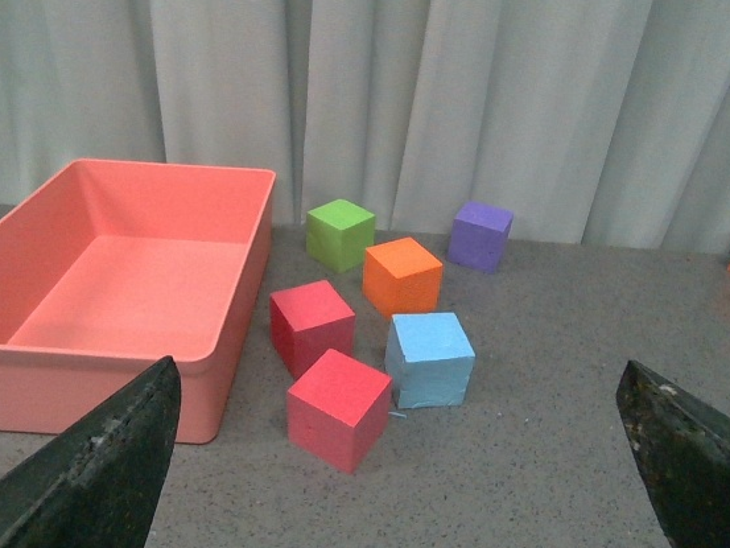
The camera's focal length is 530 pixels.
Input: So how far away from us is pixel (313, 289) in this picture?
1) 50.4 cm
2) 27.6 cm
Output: 1
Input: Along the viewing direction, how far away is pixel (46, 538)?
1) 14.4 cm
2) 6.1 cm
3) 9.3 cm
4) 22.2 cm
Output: 2
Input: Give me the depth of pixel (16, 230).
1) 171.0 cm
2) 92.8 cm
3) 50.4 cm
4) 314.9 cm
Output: 3
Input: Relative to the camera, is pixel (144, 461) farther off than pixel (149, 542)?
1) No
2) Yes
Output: 1
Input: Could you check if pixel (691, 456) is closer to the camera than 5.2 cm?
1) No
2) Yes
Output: 1
